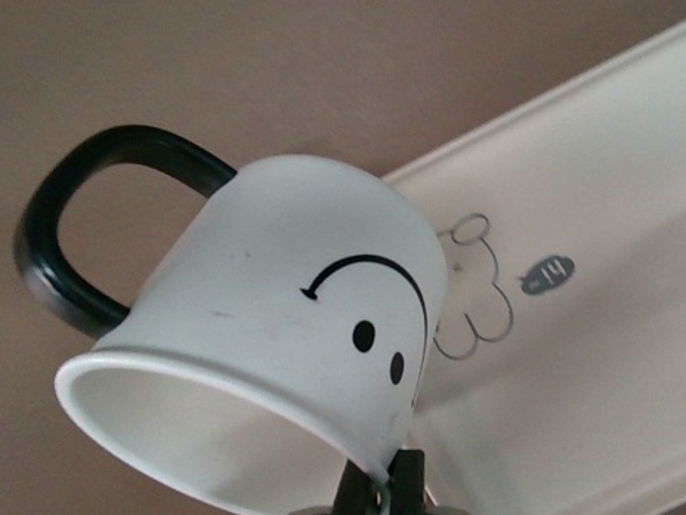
Question: Suppose two grippers wait at opposite side edges of the image. Which one, right or left, has the longer reach to the black loop handle?
Answer: Right.

Question: Which way would a fan aimed from the black loop handle at the cup push the air, right or left as seen by the camera?
Answer: Right.

Question: To keep a napkin apart from the tray at (x=614, y=375), which side of the photo, right or left, should it be placed on?
Answer: Left.

Question: Placing a thin print of this photo face up on a lightbox and looking down, which side would the tray at (x=614, y=375) appear on: right or left?
Answer: Right.

